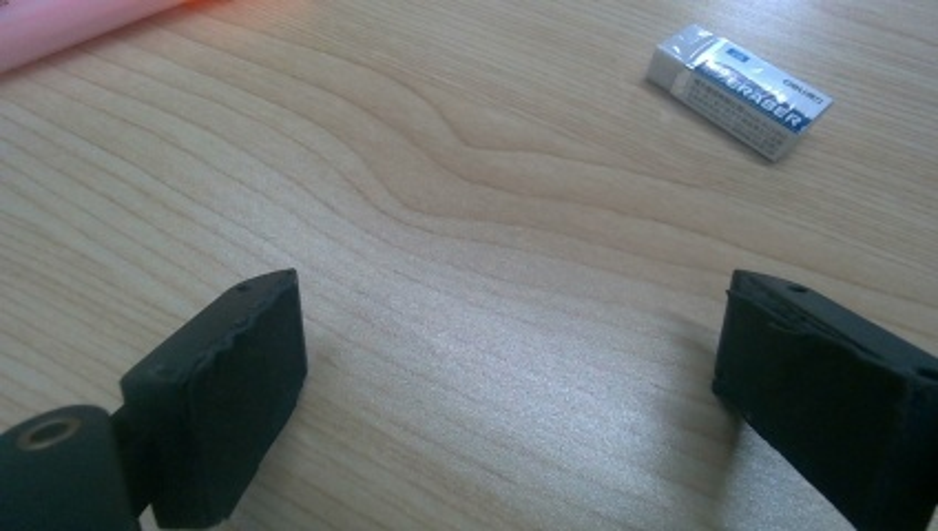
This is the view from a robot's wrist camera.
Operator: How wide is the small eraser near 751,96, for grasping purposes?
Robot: 20mm
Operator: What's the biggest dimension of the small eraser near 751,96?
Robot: 44mm
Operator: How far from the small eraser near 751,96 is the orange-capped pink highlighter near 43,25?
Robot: 196mm
